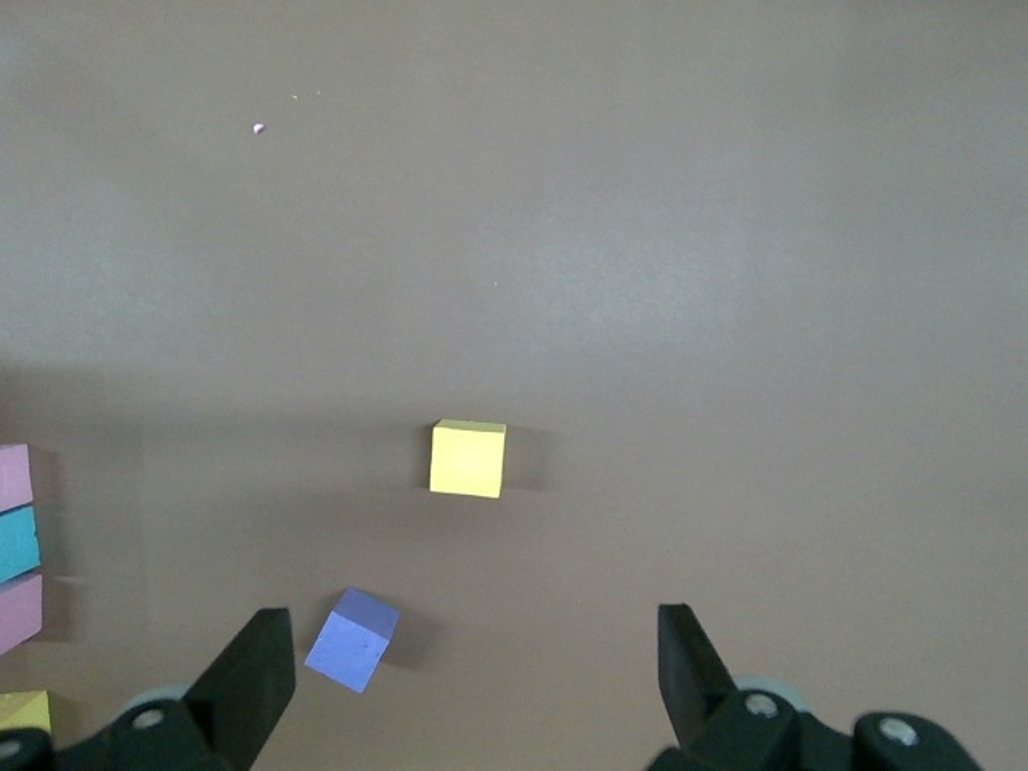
Input: If a reach ended at the purple cube @ x=355, y=635 instead of the light blue cube @ x=20, y=545, which way must the arm go to fix it, left or right?
Output: Left.
Input: In a left-right mirrored copy of this photo, which side shows the purple cube @ x=355, y=635, right or left?
Output: Right.
Input: To make the light blue cube @ x=20, y=545 bump the yellow cube @ x=466, y=445 by a sideways shove, should the shove go rightward or leftward, as the camera sees it?
Output: Rightward.
